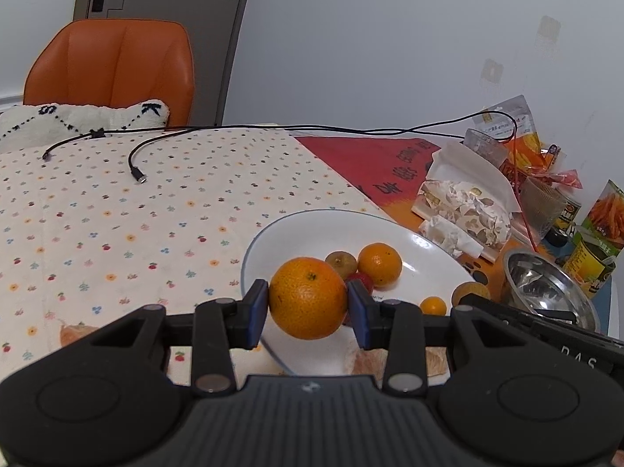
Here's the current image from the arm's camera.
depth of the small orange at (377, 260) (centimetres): 27
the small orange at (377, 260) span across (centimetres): 4
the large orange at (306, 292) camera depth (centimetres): 14
